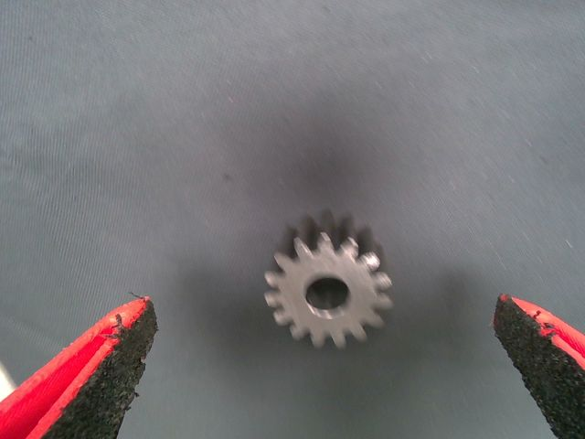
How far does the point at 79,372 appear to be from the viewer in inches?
2.71

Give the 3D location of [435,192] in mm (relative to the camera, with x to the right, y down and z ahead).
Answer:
(49, -12, 123)

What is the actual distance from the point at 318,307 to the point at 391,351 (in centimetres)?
4.9

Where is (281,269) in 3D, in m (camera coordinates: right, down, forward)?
(-0.005, 0.015, 0.121)

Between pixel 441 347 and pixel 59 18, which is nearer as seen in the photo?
pixel 59 18

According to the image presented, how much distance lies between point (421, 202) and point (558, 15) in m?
0.065

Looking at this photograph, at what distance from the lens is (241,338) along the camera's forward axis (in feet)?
0.508

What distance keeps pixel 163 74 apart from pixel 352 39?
6.3cm

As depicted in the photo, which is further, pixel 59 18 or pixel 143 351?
pixel 59 18

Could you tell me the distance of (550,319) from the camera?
0.079 m

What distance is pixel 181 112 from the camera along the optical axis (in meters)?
0.121

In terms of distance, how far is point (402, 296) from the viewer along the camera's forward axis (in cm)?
13.9

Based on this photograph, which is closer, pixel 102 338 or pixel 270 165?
pixel 102 338

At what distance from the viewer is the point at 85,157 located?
13.1 cm

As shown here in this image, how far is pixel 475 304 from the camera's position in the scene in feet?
0.452

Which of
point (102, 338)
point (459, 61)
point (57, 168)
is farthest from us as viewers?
point (57, 168)

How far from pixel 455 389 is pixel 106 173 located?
17.0 cm

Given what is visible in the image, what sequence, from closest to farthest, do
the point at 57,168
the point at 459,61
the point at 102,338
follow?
the point at 102,338 → the point at 459,61 → the point at 57,168

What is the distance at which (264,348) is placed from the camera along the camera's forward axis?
156 mm

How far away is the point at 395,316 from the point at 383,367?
0.087ft

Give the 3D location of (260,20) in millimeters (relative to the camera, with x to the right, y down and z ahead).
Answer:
(-11, -64, 108)

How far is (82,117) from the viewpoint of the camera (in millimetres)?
125

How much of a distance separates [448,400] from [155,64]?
17.9 centimetres
